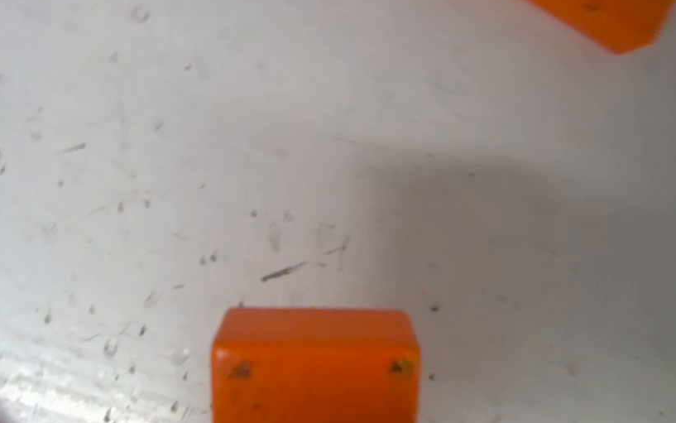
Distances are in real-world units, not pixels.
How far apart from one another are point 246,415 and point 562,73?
11.0 centimetres

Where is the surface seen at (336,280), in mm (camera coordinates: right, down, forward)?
(-1, 16, 139)

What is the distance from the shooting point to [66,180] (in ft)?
0.43

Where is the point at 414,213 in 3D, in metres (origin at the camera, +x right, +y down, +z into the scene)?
(0.019, 0.000, 0.140)

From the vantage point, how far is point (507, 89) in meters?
0.14

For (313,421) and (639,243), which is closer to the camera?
(313,421)

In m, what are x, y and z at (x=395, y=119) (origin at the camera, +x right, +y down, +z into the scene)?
(0.014, -0.021, 0.138)

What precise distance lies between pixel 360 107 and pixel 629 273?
0.262 feet

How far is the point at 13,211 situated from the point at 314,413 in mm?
95

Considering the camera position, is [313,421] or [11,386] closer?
[313,421]

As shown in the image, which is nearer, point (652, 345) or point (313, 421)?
point (313, 421)

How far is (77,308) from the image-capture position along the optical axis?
133 mm

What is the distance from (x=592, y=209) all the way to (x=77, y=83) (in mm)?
130

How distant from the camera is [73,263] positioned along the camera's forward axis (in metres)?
0.13

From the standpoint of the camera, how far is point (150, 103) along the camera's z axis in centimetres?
13.2

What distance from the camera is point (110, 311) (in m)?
0.13

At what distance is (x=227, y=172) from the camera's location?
135mm

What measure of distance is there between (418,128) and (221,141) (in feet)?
0.16

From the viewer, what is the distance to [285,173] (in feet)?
0.45

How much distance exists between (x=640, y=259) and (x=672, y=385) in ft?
0.11

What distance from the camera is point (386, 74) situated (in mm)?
137
